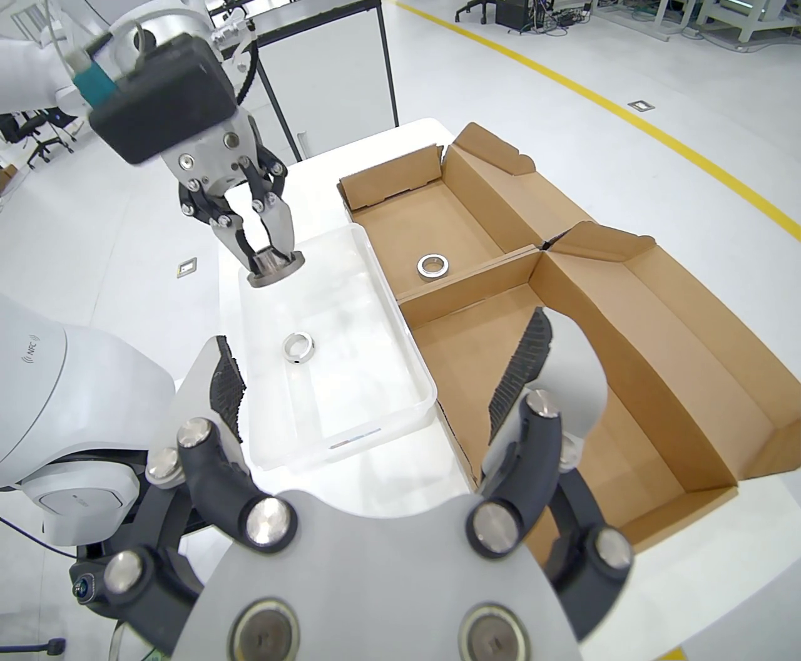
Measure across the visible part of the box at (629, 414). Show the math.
Real span ~ 32.1 cm
Opposite edges: (550, 249), (683, 526)
Apparent span = sqrt((683 - 550)**2 + (526 - 249)**2) = 307 px
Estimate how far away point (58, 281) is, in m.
1.90
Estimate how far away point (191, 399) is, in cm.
9.1
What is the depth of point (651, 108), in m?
1.72
